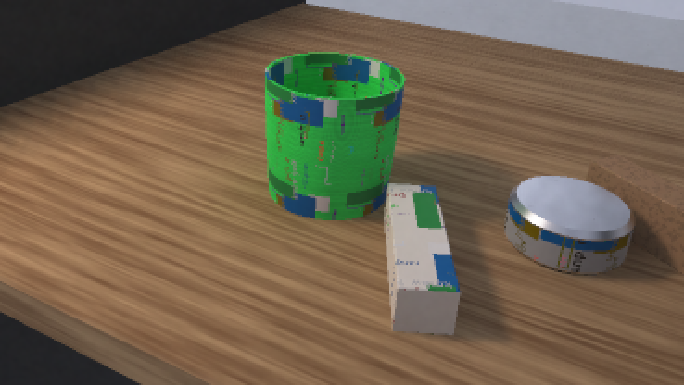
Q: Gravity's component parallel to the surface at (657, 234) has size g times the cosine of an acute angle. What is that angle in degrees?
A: 0
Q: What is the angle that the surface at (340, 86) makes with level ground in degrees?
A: 88
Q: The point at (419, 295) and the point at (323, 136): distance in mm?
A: 136
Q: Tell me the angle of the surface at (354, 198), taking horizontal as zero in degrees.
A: 86
